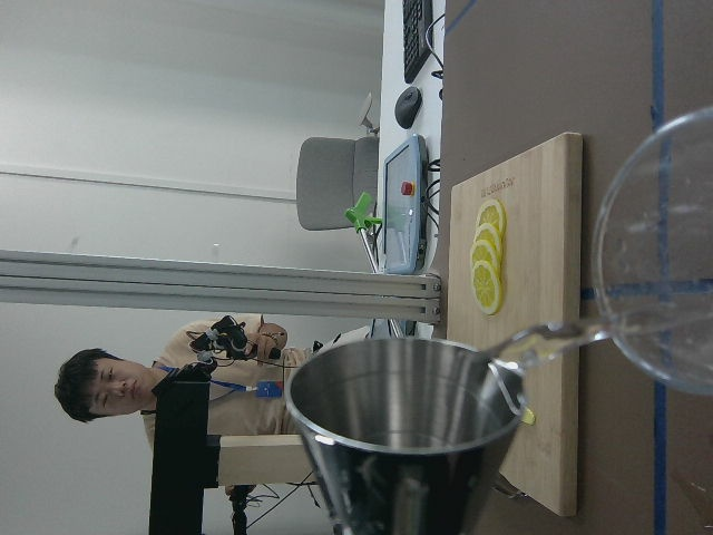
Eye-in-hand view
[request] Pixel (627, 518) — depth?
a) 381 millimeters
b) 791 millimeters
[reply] a
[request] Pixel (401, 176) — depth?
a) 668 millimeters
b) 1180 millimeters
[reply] b
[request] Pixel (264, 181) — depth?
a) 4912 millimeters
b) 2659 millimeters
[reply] b
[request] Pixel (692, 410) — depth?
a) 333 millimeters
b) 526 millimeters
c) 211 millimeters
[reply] a
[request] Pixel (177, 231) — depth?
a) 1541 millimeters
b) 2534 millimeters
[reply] b
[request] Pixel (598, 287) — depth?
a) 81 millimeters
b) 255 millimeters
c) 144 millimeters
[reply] c
